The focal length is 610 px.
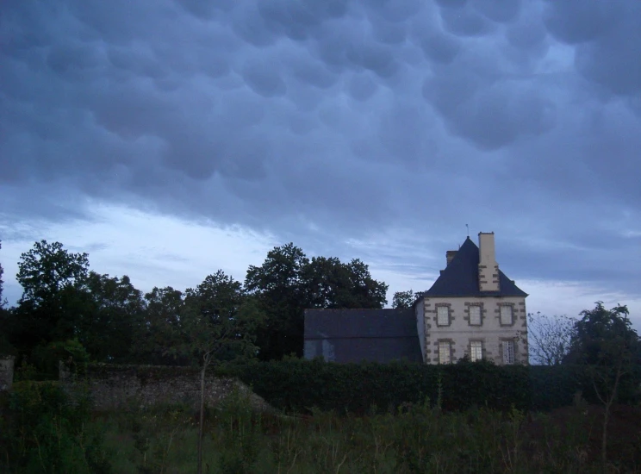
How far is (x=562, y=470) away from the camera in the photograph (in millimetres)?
8148

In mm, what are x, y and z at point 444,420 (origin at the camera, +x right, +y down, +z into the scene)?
(2492, 3707, 12391)

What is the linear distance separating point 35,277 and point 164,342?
11561mm

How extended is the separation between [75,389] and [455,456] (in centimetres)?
677

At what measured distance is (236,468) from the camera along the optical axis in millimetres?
7496

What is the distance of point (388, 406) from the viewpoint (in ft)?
67.2

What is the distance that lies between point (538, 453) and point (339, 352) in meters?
25.8

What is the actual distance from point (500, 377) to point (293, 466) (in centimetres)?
1611

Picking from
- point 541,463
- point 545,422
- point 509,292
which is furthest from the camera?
point 509,292

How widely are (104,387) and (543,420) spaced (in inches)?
641

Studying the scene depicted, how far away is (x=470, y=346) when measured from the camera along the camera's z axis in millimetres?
36031

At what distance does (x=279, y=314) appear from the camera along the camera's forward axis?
43906mm

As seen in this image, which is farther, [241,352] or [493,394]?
[241,352]

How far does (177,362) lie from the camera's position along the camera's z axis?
39125mm

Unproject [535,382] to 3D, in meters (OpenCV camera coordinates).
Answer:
(8.15, 5.50, 23.30)

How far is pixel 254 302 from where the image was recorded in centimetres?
1353

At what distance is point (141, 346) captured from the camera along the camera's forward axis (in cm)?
3856

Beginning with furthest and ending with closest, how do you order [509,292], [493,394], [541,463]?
[509,292]
[493,394]
[541,463]

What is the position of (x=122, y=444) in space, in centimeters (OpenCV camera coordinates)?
(-367, 385, 1141)

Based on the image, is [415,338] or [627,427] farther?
[415,338]

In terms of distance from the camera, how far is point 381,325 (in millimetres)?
37625

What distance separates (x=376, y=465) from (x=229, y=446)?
88.9 inches

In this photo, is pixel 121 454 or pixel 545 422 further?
pixel 545 422
